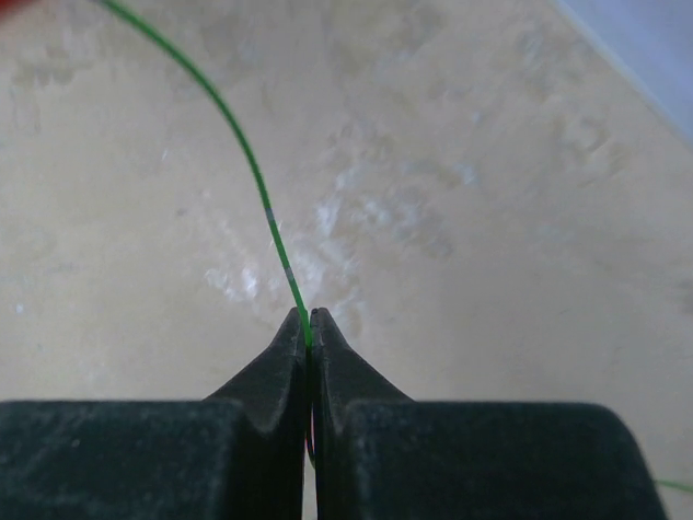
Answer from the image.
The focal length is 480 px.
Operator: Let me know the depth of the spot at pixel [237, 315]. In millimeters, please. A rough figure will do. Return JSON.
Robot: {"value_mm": 321}
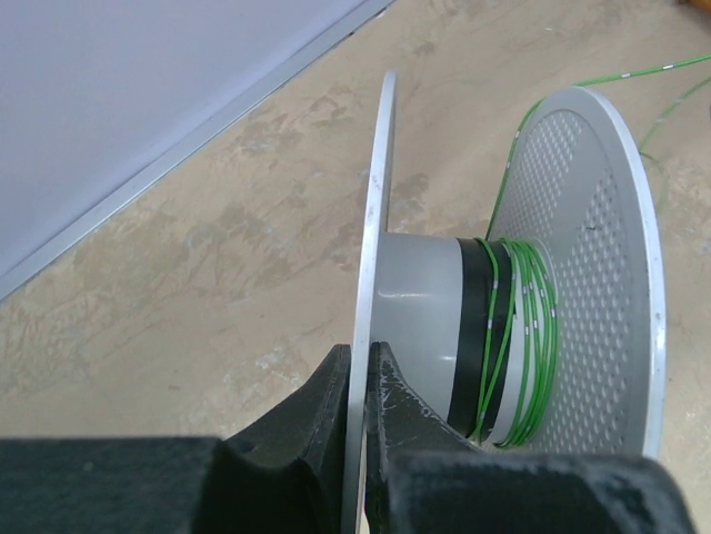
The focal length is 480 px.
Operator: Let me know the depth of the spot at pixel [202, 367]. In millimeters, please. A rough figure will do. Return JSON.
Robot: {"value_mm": 462}
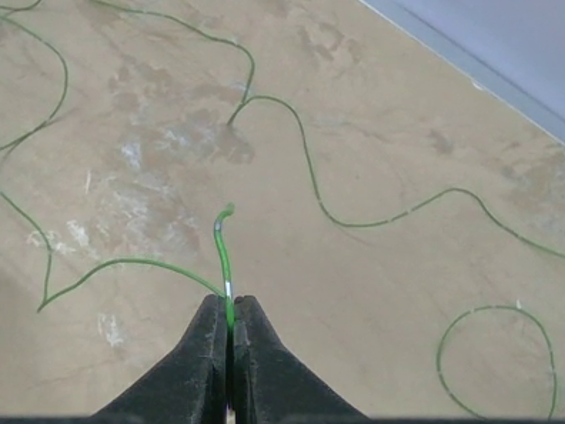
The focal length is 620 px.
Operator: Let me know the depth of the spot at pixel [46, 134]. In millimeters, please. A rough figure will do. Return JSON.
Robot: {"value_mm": 444}
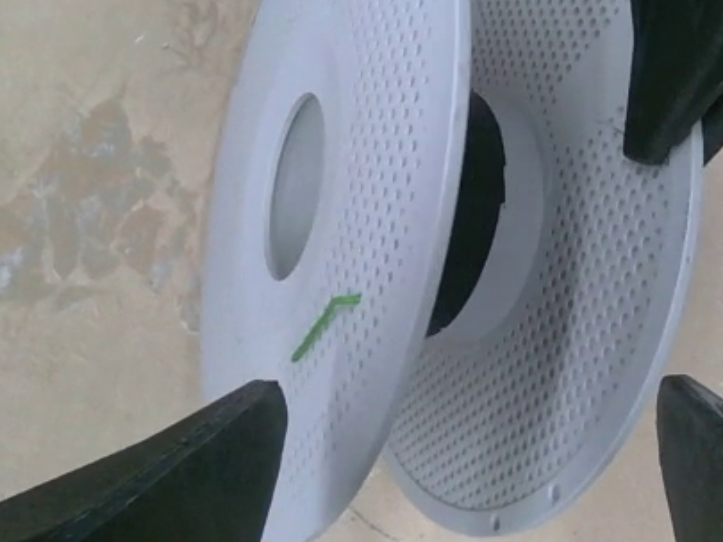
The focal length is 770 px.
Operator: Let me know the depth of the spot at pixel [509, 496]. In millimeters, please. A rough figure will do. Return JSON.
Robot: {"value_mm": 209}
